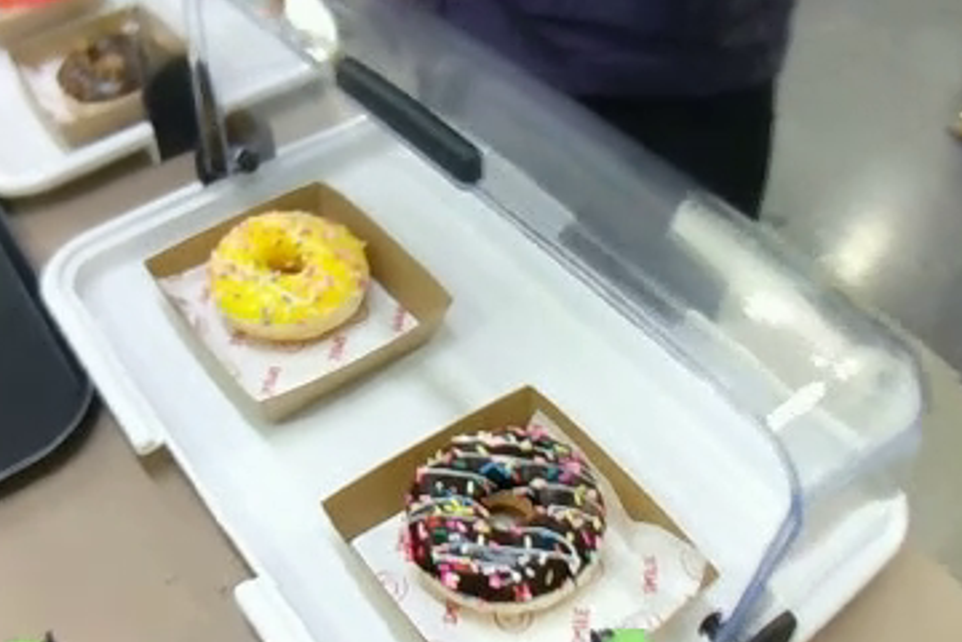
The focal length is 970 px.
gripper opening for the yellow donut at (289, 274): 4 in.
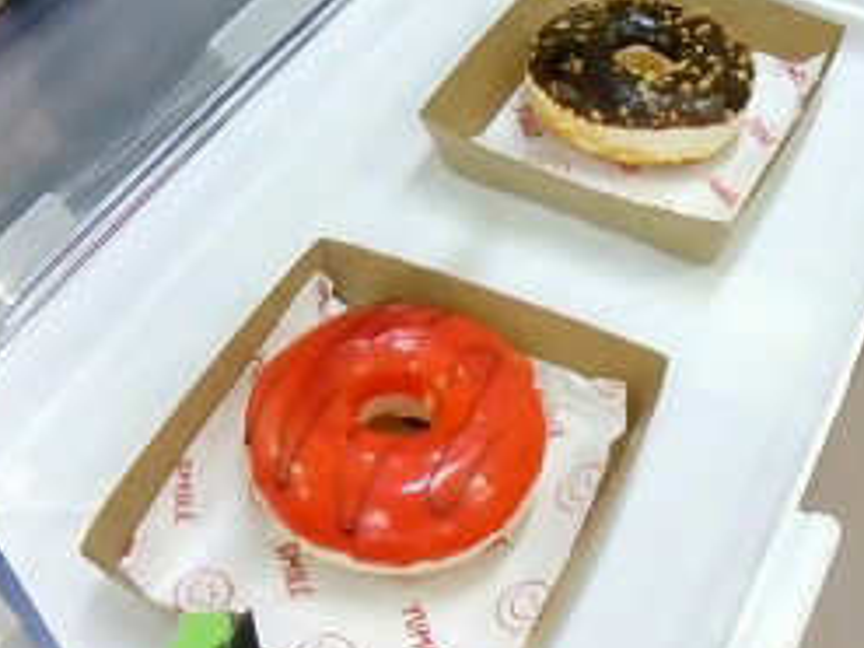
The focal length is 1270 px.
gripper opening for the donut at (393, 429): 4 in.
